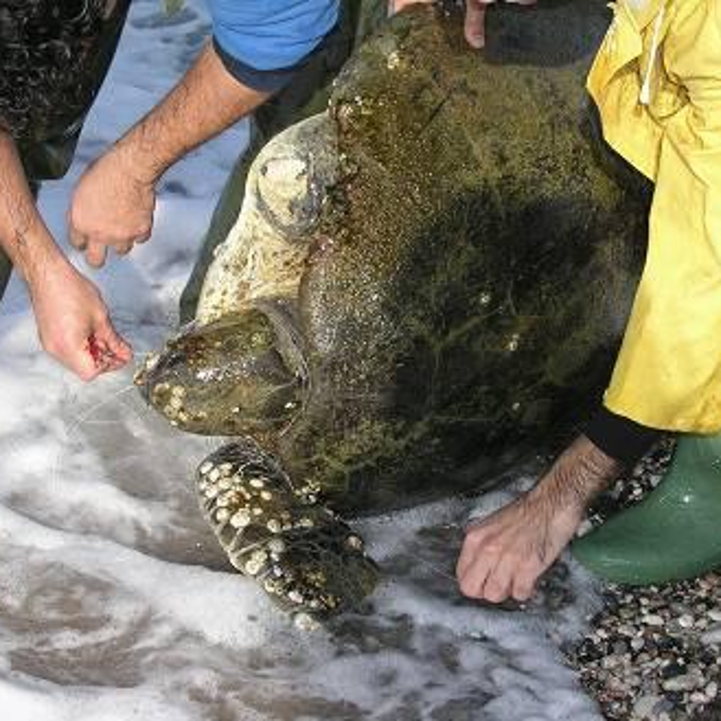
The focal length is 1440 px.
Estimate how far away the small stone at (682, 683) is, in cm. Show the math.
Edges: (662, 688), (703, 678)
Real size ≈ 6.9 cm
Apparent size = √((703 − 662)² + (688 − 678)²) = 42 px
Distance from the camera = focal length × real size ÷ apparent size = 1440 × 6.9 ÷ 42 = 236.6 cm
